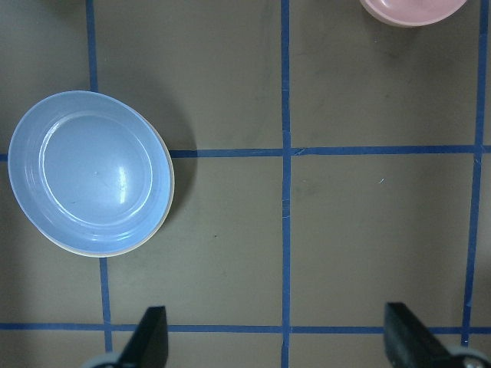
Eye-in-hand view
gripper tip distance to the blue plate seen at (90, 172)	380 mm.
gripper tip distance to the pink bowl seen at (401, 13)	403 mm.
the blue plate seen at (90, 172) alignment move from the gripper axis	218 mm to the left; 42 mm up.
